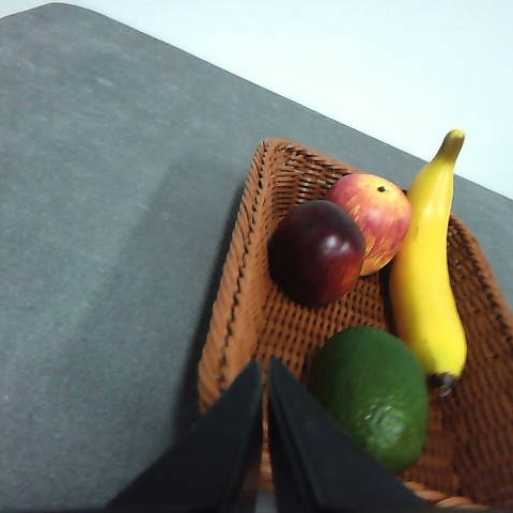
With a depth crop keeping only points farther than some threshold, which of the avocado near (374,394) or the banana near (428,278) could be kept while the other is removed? The banana
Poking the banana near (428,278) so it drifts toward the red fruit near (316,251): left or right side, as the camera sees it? Right
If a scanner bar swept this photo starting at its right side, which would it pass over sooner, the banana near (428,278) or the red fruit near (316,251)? The banana
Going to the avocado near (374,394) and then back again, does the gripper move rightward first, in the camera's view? Yes
